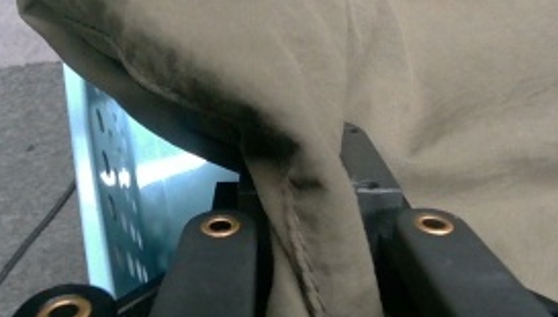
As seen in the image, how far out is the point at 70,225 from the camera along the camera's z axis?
836 millimetres

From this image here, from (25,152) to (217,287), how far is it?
0.961 m

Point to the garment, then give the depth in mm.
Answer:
[315, 275], 72 mm

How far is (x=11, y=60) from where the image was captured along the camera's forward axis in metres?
0.951

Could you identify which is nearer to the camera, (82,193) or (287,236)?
(287,236)

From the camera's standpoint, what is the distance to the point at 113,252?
0.455 feet

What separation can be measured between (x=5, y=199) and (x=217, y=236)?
0.923 meters

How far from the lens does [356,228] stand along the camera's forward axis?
0.073 metres

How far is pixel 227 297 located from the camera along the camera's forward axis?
5.9 centimetres

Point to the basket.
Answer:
[125,199]

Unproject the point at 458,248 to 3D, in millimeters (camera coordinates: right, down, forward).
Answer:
(28, 14, 70)

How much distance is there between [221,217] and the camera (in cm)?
7.9

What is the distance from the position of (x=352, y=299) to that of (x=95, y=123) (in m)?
0.117

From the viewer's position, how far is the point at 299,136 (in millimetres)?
75

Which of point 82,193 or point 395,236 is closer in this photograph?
point 395,236

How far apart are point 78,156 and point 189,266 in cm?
9.2

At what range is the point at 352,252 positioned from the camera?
72 mm

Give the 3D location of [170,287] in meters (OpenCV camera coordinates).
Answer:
(-0.015, 0.018, 0.061)
